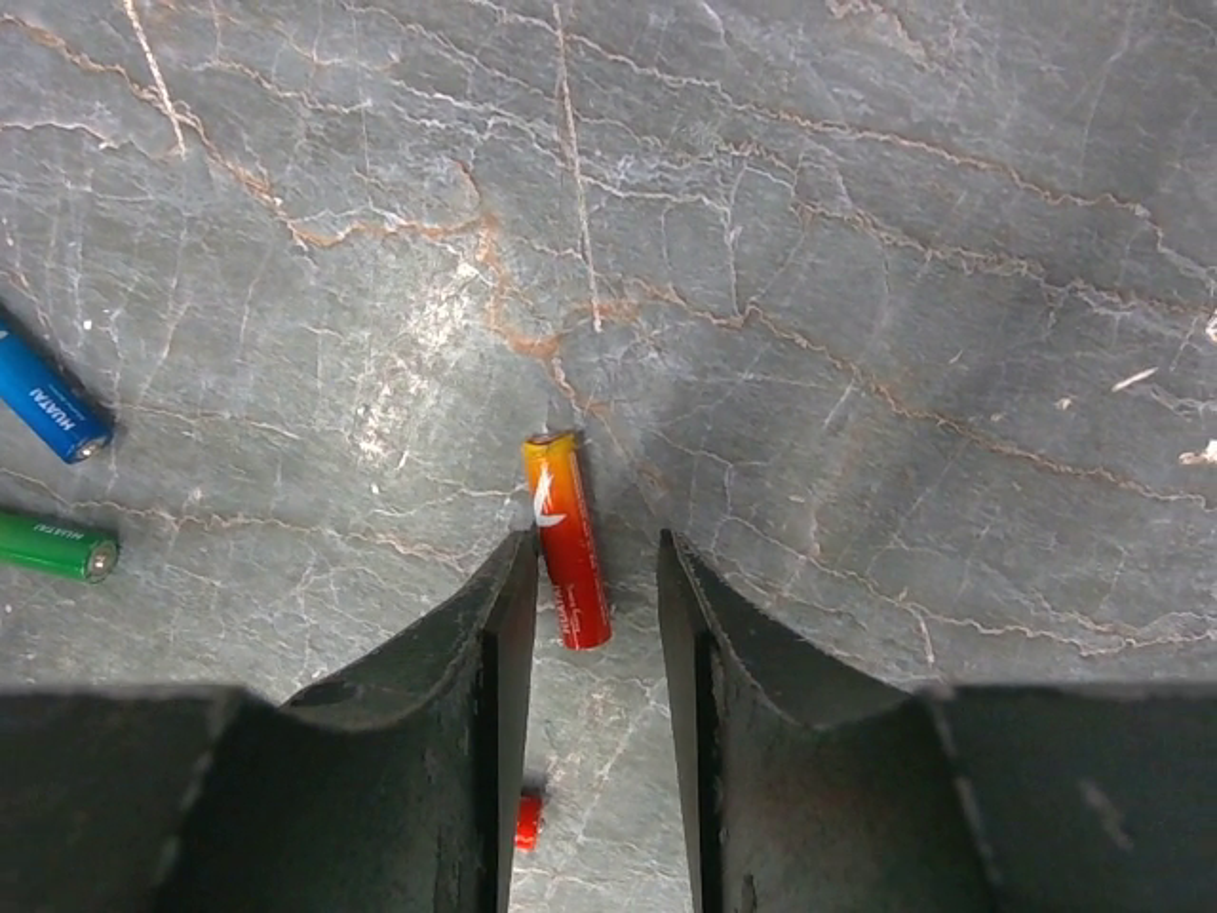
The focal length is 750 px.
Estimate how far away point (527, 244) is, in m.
0.144
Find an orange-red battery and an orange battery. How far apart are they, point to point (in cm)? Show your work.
Orange-red battery: pixel (535, 799), depth ≈ 16.2 cm
Orange battery: pixel (552, 457), depth ≈ 14.3 cm
Offset across the image ≈ 7.5 cm
Depth offset = 16.2 - 14.3 = 1.9 cm
Distance = √(offset across the image² + depth offset²) = √(7.5² + 1.9²) = 7.7 cm
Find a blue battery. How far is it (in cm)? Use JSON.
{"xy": [35, 390], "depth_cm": 14.8}
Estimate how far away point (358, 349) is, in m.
0.150
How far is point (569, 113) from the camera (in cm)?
13.9
